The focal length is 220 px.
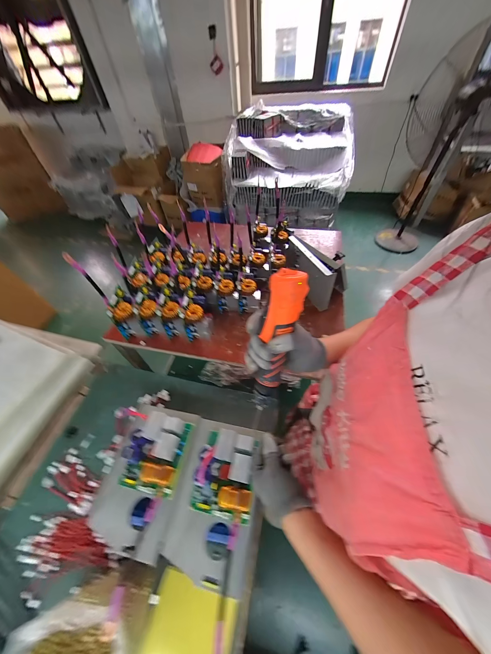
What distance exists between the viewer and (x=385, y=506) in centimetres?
18.2

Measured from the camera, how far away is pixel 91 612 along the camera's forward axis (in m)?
0.365

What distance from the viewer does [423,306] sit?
0.235 meters

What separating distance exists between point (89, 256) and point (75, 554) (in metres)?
2.447

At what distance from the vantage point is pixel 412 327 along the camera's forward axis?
9.31 inches

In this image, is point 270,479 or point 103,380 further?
point 103,380

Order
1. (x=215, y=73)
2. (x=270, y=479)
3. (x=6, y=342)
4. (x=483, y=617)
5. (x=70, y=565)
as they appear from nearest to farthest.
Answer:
(x=483, y=617)
(x=270, y=479)
(x=70, y=565)
(x=6, y=342)
(x=215, y=73)

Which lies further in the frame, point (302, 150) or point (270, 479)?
point (302, 150)

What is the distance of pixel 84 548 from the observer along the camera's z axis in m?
0.485

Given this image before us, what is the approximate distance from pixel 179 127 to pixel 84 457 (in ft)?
9.043

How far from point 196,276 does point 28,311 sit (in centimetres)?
184.4

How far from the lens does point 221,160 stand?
2038mm

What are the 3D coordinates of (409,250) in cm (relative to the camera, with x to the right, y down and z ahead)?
(162.0, -75.8, 221.4)

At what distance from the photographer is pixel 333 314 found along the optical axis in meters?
0.776

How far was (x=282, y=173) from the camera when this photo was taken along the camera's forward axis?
2.031m

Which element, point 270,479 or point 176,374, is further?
point 176,374

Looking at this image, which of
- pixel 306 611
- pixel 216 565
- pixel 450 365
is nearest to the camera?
pixel 450 365

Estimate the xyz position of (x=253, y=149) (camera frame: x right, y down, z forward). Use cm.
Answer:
(7.3, -164.1, 206.6)

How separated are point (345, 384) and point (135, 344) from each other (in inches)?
26.99

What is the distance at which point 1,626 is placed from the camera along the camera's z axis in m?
0.437

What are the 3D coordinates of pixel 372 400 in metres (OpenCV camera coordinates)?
(0.133, 0.077, 0.234)

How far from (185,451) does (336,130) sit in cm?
286.8

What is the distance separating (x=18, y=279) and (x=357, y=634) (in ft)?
7.611
